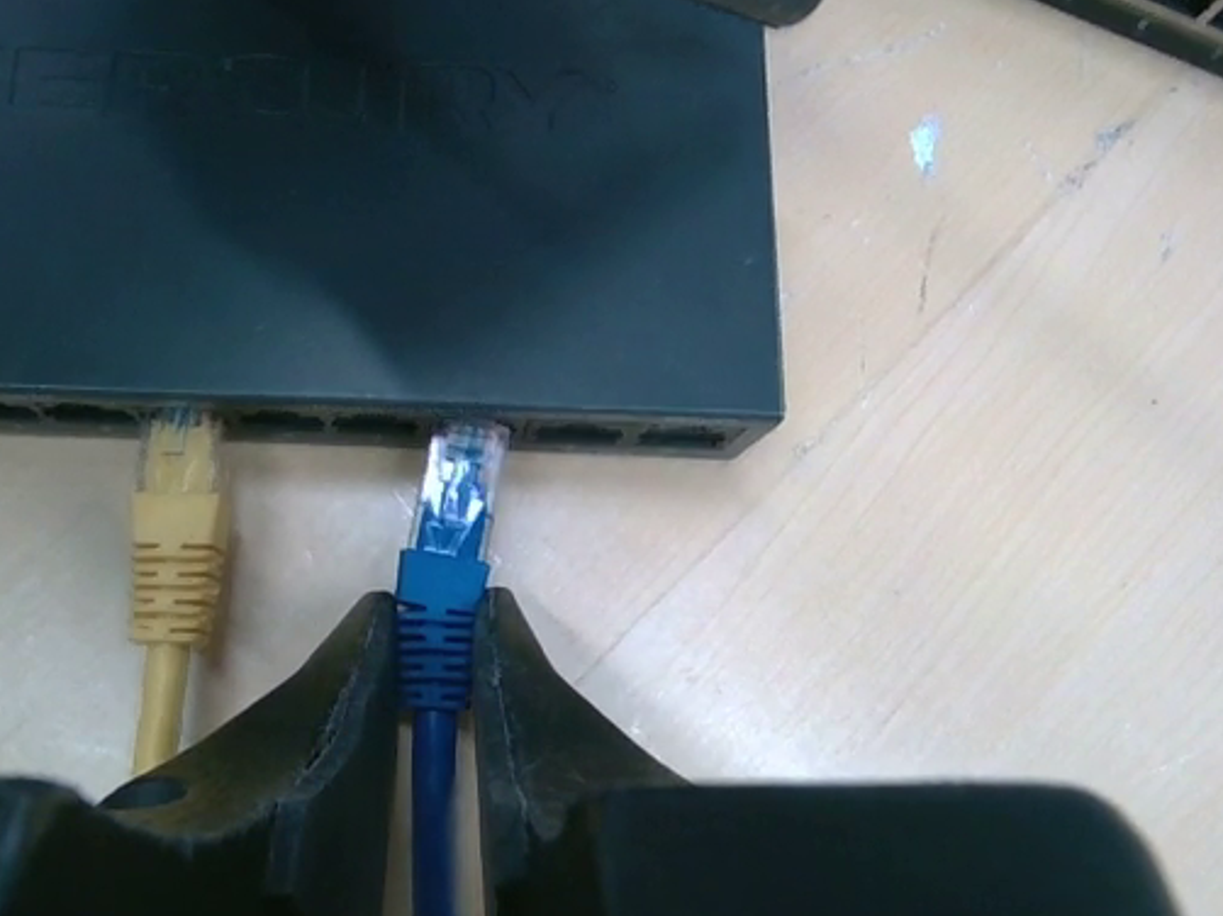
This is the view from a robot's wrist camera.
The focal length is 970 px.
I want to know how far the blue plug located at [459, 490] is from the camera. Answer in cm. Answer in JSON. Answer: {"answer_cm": 14.4}
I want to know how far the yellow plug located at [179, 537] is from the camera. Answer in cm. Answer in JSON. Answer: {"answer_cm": 13.9}
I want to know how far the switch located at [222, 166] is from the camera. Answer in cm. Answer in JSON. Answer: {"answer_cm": 14.5}
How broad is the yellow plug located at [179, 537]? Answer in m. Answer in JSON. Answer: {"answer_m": 0.013}
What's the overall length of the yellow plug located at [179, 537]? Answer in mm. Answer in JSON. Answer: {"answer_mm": 47}
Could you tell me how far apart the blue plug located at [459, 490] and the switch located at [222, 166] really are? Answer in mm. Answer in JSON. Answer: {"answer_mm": 60}
